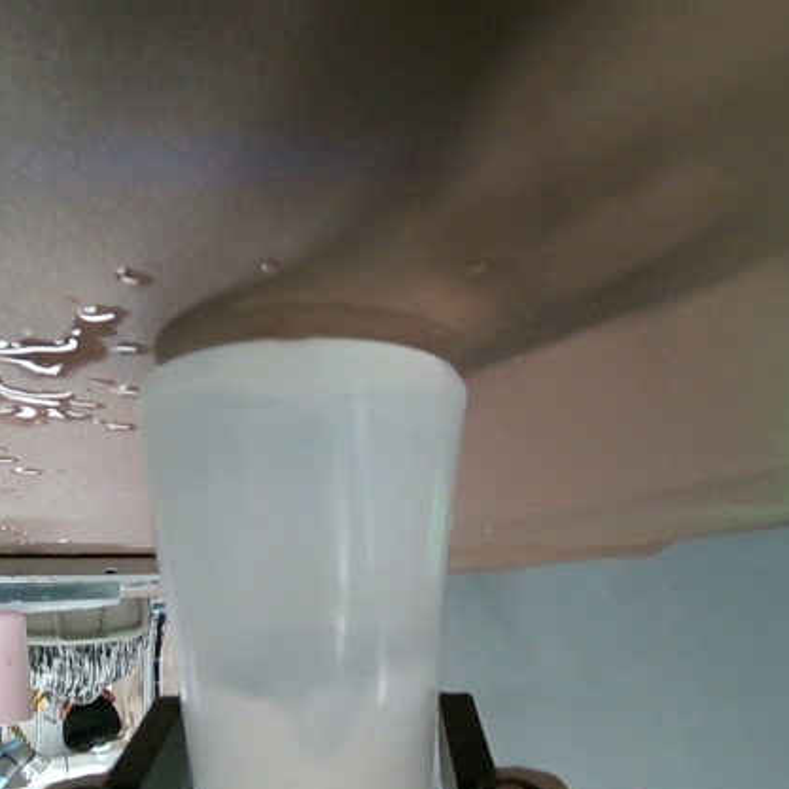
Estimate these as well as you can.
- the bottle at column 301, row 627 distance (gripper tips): 4.9 centimeters
